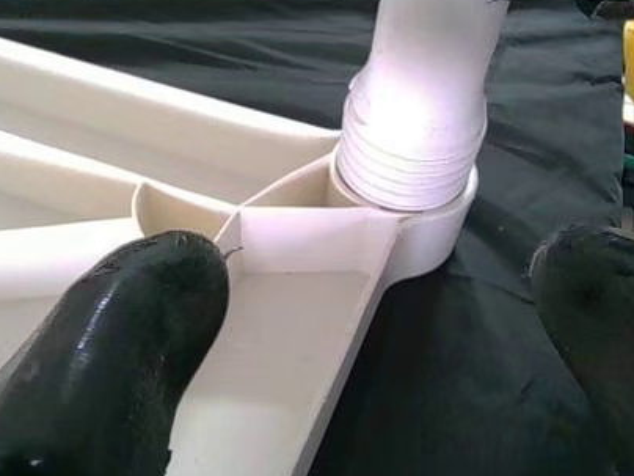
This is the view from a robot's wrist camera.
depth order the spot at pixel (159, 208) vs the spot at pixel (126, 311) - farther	spot at pixel (159, 208)
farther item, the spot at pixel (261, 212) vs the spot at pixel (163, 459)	spot at pixel (261, 212)
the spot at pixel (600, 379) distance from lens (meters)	0.08
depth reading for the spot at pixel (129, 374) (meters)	0.07
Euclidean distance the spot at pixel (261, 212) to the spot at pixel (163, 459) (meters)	0.13
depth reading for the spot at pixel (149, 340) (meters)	0.07
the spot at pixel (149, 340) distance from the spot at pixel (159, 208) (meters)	0.13
